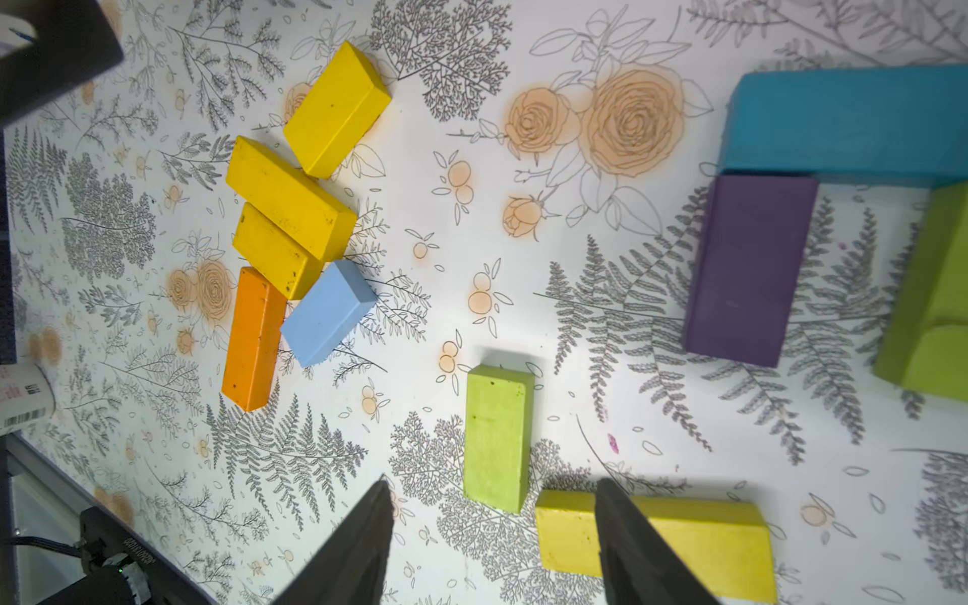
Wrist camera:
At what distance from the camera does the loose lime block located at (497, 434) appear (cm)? 16.0
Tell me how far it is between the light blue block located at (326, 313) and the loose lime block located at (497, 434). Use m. 0.114
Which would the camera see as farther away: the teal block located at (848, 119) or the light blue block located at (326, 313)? light blue block
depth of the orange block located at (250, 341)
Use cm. 22.0
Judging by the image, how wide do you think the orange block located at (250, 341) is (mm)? 33
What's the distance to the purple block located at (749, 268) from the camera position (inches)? 4.6
